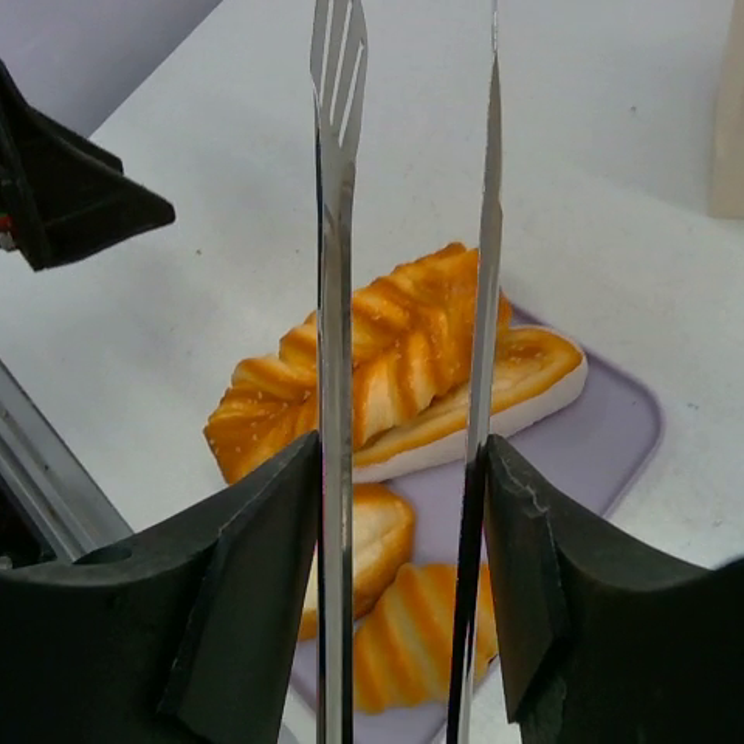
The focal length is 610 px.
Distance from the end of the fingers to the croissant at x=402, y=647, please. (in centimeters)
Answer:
Roughly 25.1 centimetres.
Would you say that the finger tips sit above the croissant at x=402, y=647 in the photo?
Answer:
Yes.
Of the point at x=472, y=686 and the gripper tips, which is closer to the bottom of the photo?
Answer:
The point at x=472, y=686 is closer to the bottom edge than the gripper tips.
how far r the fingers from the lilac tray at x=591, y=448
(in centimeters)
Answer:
About 29.1 centimetres from the lilac tray.
